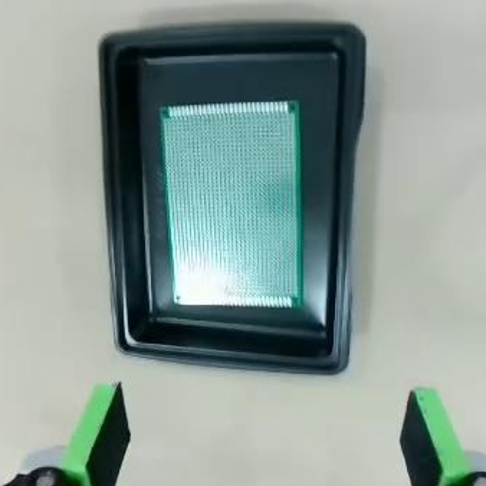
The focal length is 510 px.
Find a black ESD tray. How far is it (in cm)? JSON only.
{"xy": [309, 63], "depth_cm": 26.3}
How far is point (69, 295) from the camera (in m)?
0.338
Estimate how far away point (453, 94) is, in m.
0.253
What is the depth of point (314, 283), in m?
0.300
